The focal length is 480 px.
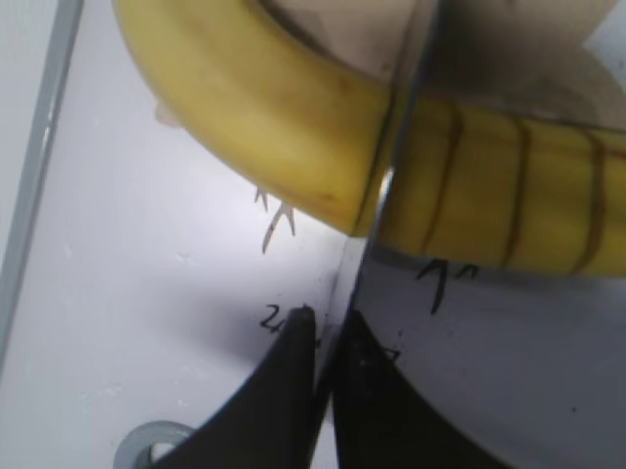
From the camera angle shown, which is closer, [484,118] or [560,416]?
[484,118]

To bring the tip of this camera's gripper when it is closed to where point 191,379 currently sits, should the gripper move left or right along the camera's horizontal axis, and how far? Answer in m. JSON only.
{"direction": "left", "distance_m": 0.039}

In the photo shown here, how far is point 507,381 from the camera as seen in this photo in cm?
13.0

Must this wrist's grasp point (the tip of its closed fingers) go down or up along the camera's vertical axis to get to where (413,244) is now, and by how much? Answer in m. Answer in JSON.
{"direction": "up", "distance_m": 0.027}

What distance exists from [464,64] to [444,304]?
0.202 feet

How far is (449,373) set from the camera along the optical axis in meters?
0.132

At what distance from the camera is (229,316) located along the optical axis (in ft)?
0.456

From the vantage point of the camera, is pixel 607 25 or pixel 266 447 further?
pixel 607 25

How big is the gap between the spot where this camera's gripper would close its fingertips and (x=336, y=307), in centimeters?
1.1

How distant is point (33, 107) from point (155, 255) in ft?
0.180

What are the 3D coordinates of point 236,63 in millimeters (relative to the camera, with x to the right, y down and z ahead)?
(-16, -31, 97)

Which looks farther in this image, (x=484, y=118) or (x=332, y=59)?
(x=332, y=59)

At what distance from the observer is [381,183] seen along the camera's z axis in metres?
0.096

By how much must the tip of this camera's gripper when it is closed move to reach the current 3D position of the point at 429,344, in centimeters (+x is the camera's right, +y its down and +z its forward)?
(2.9, 0.2, 1.1)

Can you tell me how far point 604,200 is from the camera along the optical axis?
0.093 m

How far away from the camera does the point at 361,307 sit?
0.436 feet

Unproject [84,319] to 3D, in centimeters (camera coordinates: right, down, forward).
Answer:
(-7.0, 3.0, 14.6)

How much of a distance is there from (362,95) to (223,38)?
1.18 inches

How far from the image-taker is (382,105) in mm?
95

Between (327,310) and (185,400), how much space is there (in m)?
0.053

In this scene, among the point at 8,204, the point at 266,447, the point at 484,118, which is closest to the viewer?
the point at 266,447

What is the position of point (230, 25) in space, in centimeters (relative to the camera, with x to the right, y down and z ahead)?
(-1.7, -3.9, 9.7)

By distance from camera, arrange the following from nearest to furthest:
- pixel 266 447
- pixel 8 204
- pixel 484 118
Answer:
1. pixel 266 447
2. pixel 484 118
3. pixel 8 204

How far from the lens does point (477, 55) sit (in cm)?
11.6

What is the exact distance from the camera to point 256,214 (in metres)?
0.133

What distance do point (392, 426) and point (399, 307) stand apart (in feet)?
0.202

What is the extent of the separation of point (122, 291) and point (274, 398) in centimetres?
8.2
